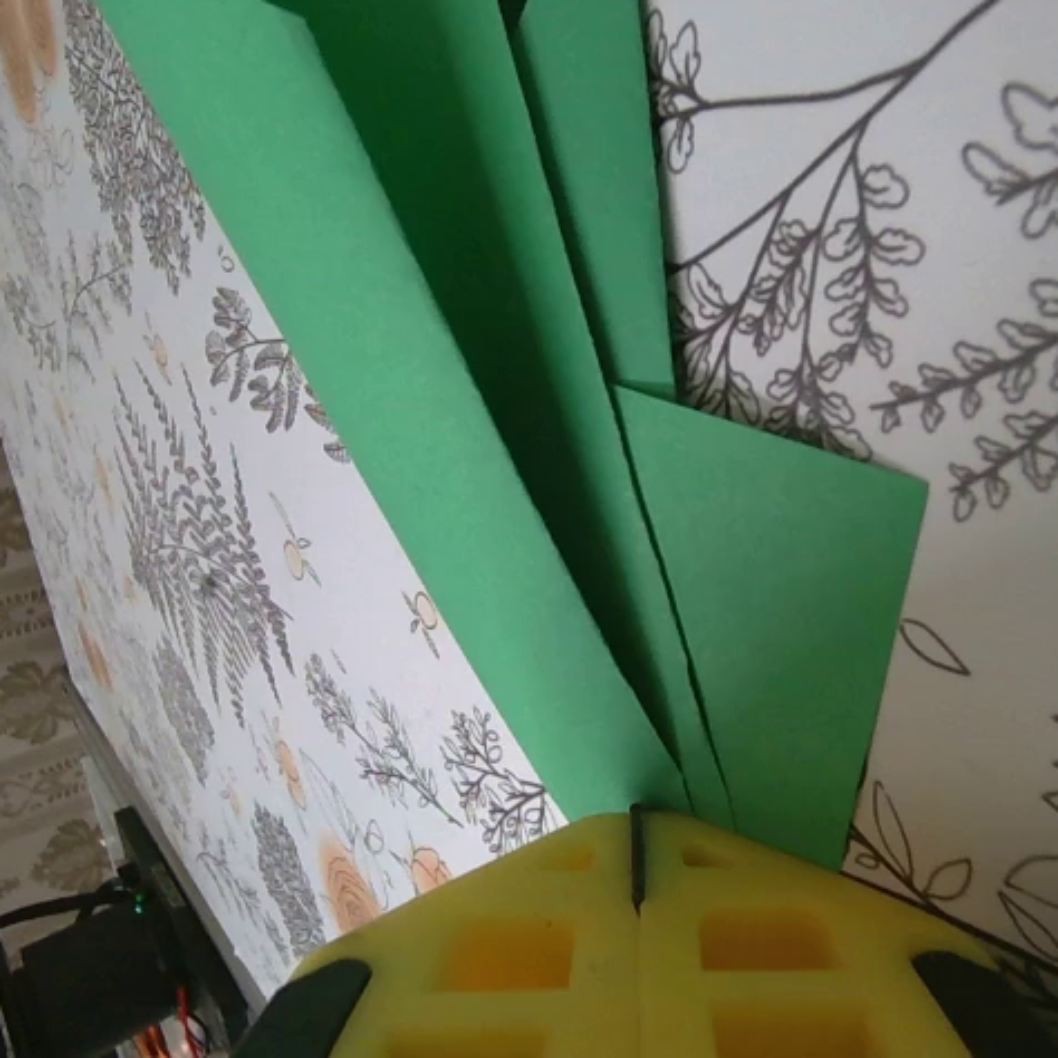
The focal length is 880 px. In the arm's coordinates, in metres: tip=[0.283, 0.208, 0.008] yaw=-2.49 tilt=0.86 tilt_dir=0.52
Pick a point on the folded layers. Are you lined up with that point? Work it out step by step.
Folded layers: pixel (467, 389)
Where the gripper would land if lowered straight down: (658, 842)
Gap right in the image ≈ -0.016 m
Gap up in the image ≈ 0.049 m
Image right, in the arm's axes = (cos(yaw), sin(yaw)) = (cos(-2.49), sin(-2.49)) = (-0.795, -0.606)
Image up, in the arm's axes = (-sin(yaw), cos(yaw)) = (0.606, -0.795)
Move = gap right × image right + gap up × image up = -0.016 × (-0.795, -0.606) + 0.049 × (0.606, -0.795) = (0.042, -0.029) m
New position = tip + move = (0.283, 0.208) + (0.042, -0.029) = (0.325, 0.179) m
Distance to move = √(0.042² + (-0.029)²) = 0.051 m
Lined up (within 0.02 m)? 0.051 ≥ 0.02, so no
